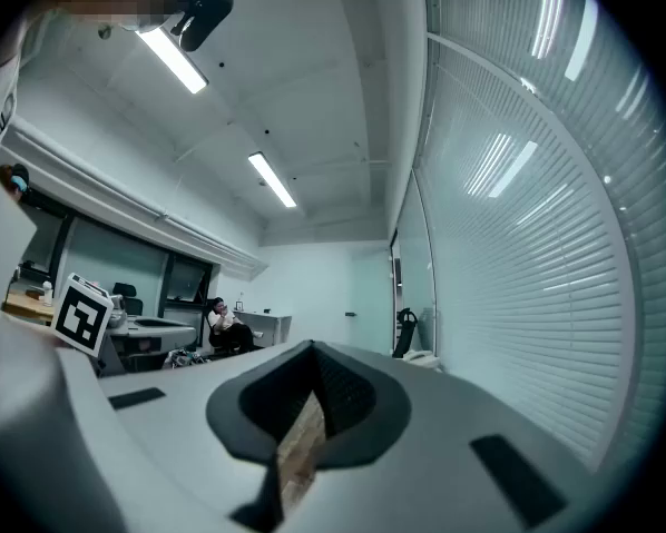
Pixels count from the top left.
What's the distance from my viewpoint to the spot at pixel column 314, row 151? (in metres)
Roughly 2.462 m.
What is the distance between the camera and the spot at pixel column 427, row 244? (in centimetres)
Roughly 133.2 cm.
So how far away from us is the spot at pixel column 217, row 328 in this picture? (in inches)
Roughly 95.0 in.
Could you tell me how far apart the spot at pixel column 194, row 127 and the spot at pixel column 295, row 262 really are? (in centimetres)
Roughly 317.2 cm.
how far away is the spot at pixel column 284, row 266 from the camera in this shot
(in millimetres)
Roughly 3859 mm.
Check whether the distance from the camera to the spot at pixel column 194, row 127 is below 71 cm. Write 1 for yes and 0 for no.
0
